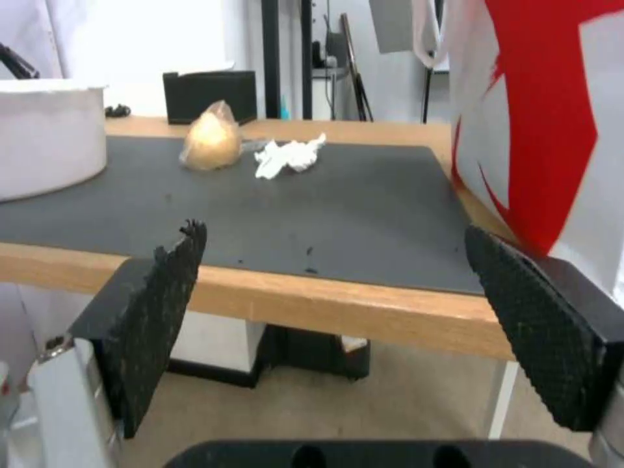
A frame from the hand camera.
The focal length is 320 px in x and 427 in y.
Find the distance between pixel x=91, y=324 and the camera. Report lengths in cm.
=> 7.7
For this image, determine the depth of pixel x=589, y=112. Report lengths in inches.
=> 7.0
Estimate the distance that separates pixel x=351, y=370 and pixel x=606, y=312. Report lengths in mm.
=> 1179
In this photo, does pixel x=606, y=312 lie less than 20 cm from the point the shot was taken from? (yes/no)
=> yes
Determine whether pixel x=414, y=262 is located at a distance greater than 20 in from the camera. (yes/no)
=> no
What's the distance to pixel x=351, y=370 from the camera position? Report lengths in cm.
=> 118.8
